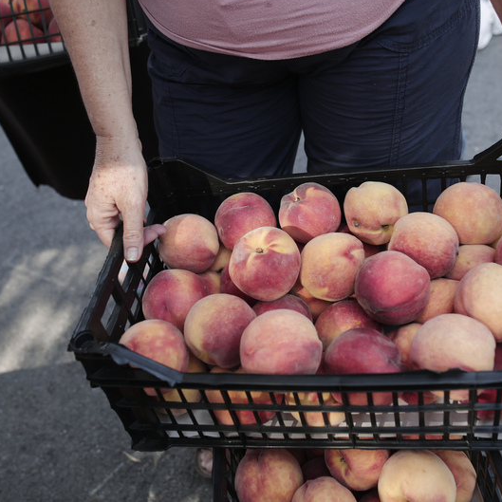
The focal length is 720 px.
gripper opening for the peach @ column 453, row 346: 7 cm
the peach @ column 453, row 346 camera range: 63 cm
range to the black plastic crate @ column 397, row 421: 61 cm
